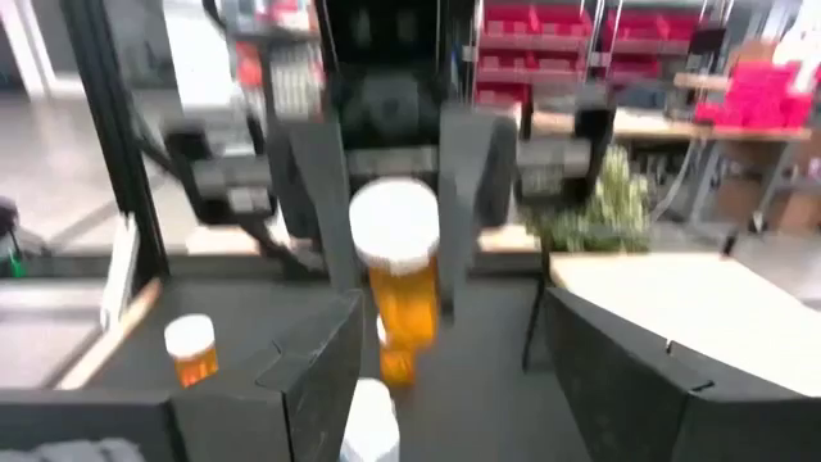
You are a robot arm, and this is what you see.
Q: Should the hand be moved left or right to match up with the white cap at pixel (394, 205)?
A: left
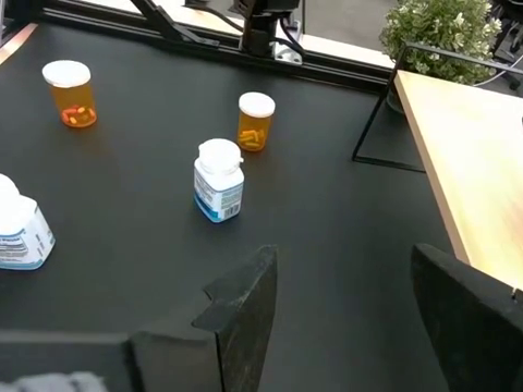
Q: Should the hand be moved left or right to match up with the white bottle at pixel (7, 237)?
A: left
